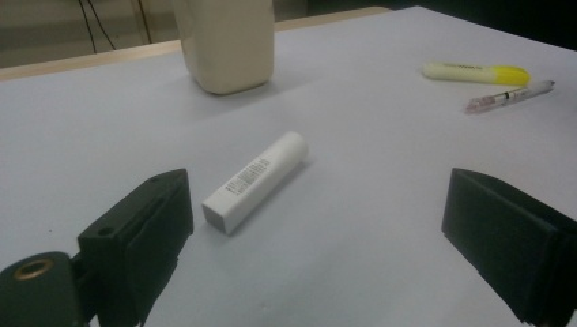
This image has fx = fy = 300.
- Looking from the camera, how much further away is point 106,81 than point 225,248?
A. 14.5 cm
B. 26.4 cm
- A.
- Checking: how far is point 483,162 from my camera right now?
A. 14.3 cm
B. 24.6 cm
- B.
- Range to point 192,51?
A. 28.3 cm
B. 13.5 cm
C. 6.4 cm
D. 3.0 cm
- A.
- What is the distance between the camera and point 411,301?
A. 15.9 cm
B. 9.1 cm
- A.
- I'd like the distance from the camera to point 340,128.
A. 3.6 cm
B. 13.9 cm
C. 7.1 cm
D. 27.3 cm
- D.
- Length of the straight line joining point 340,128 and point 225,248?
A. 45.4 cm
B. 15.3 cm
C. 26.4 cm
D. 78.2 cm
- B.
- What's the distance from my viewpoint to point 306,228?
A. 19.1 cm
B. 31.3 cm
- A.
